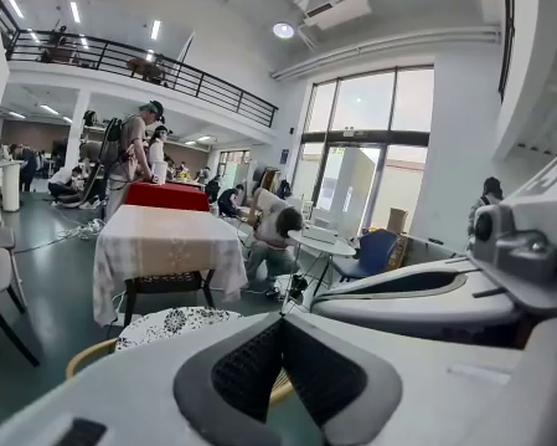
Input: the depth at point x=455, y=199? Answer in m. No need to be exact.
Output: 2.3 m
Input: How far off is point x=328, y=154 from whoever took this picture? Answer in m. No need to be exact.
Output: 4.6 m
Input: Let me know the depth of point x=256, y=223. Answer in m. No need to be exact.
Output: 1.8 m
